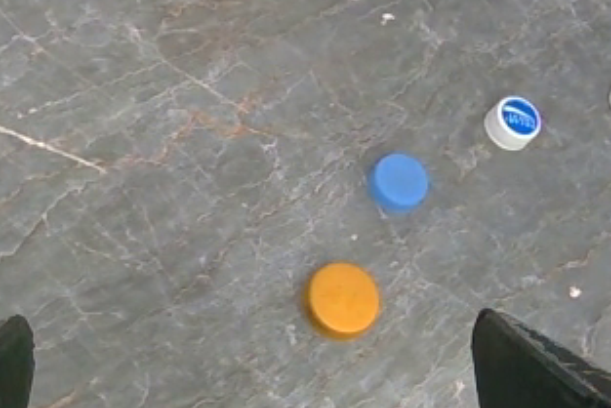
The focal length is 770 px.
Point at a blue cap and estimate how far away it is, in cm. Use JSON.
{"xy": [399, 178], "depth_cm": 42.8}
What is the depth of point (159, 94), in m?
0.423
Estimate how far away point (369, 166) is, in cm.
44.0
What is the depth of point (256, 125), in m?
0.431
